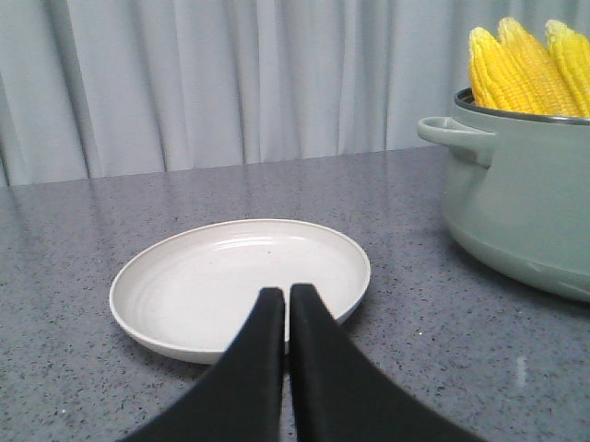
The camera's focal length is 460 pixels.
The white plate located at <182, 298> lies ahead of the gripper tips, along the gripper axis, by 0.20 meters.
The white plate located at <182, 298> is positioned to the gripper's left.
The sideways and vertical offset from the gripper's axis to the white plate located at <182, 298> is 0.08 meters to the left and 0.13 meters down.
